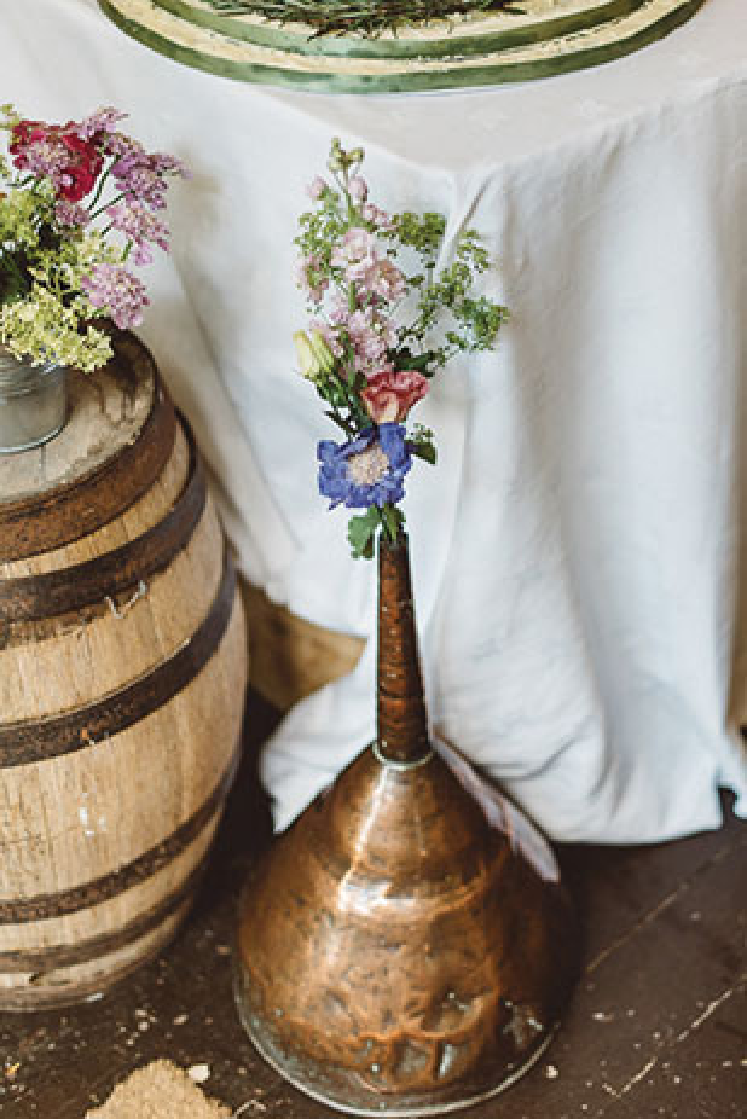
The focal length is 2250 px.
> 0.1 feet of clearance, enough for the blue flower @ (366,467)?
(A) No (B) Yes
(A)
> 2 feet of clearance, enough for the copper funnel?
(A) Yes (B) No
(A)
> In the real world, how long is the pink flower @ (56,158)?
(A) 0.5 feet (B) 0.2 feet
(B)
> Which is the bigger of the two objects in reality, the narrow copper neck or the copper funnel?
(A) the copper funnel (B) the narrow copper neck
(A)
